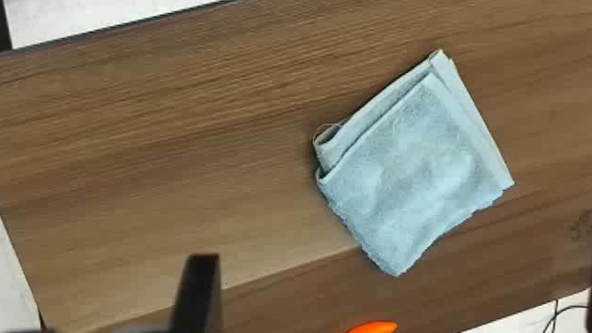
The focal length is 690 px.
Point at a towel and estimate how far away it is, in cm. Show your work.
Position in the image: (415, 173)
Opposite edges: (339, 219), (481, 118)
Apparent size = √((481 − 339)² + (219 − 118)²) = 174 px
Real size ≈ 17.6 cm
Distance from the camera = focal length × real size ÷ apparent size = 690 × 17.6 ÷ 174 = 69.8 cm
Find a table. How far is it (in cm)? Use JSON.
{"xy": [146, 173], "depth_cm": 63.9}
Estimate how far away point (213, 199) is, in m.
0.670
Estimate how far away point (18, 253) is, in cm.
64.0
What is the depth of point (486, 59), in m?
0.682
